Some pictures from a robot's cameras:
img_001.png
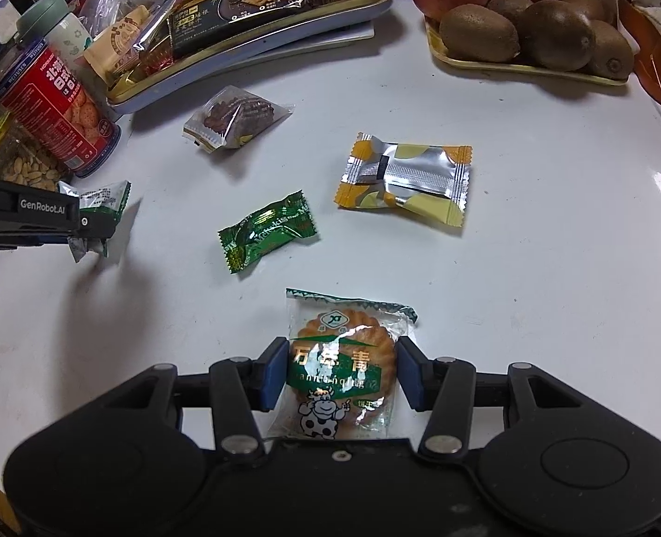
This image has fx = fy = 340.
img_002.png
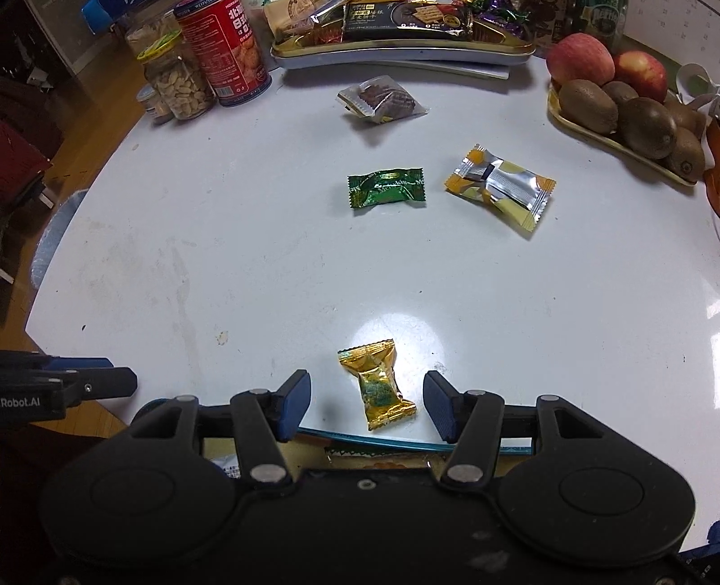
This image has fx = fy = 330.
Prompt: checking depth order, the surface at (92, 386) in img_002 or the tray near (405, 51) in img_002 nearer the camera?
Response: the surface at (92, 386) in img_002

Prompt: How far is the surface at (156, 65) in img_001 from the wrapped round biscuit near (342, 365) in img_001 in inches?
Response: 12.6 inches

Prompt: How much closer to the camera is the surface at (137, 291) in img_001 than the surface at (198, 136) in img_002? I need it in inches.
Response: 4.4 inches

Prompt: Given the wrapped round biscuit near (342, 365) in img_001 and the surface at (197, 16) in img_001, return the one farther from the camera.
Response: the surface at (197, 16) in img_001

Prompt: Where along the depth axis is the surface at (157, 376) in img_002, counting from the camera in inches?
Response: 8.8 inches

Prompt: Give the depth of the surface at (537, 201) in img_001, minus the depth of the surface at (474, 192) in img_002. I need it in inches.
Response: -2.1 inches

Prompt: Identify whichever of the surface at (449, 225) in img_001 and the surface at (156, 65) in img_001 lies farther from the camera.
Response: the surface at (156, 65) in img_001

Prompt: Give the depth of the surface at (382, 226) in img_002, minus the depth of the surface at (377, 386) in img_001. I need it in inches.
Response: 4.7 inches

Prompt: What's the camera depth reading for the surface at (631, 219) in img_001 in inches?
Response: 6.3 inches

